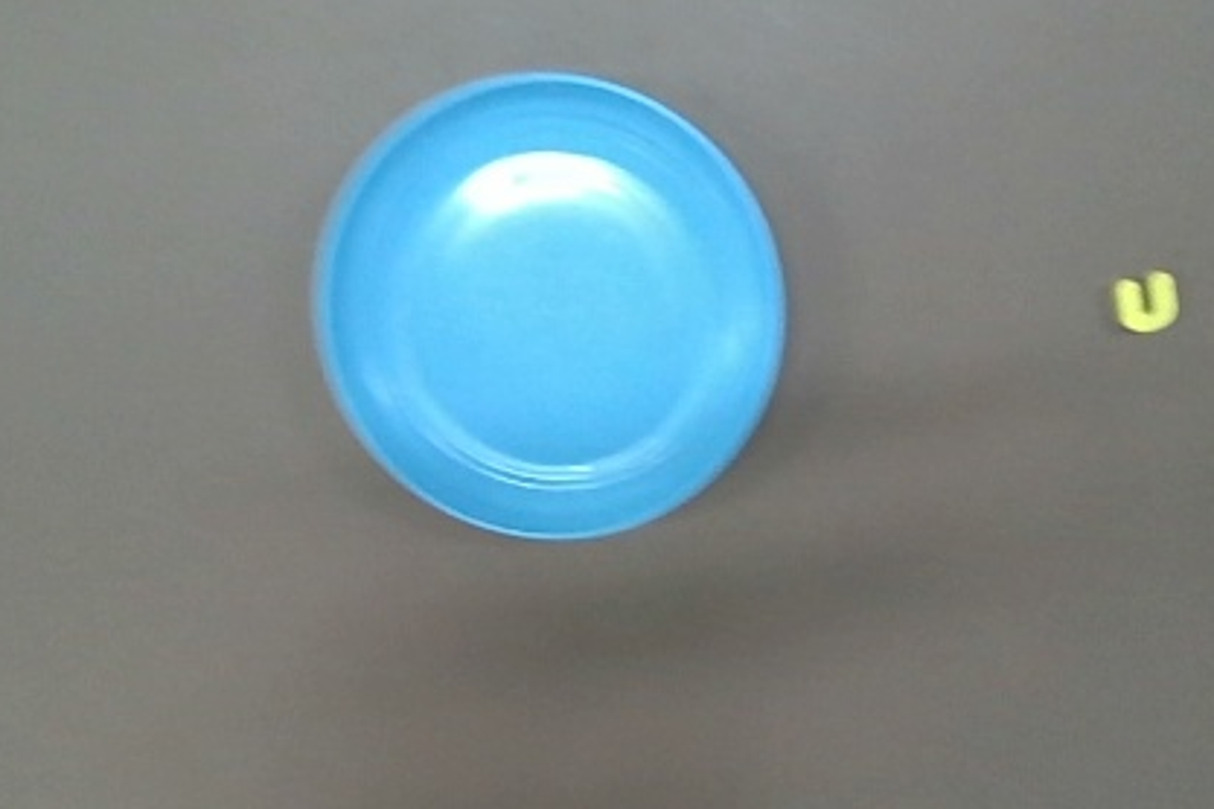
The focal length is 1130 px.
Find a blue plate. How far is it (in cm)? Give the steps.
Pixel: (551, 272)
Endpoints: (382, 138), (715, 472)
Apparent size = √((715 - 382)² + (472 - 138)²) = 472 px
Actual size ≈ 19.8 cm
Depth = focal length · actual size / apparent size = 1130 · 19.8 / 472 = 47.4 cm
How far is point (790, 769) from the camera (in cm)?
56.0
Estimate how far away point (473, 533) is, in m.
0.532
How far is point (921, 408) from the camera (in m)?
0.512
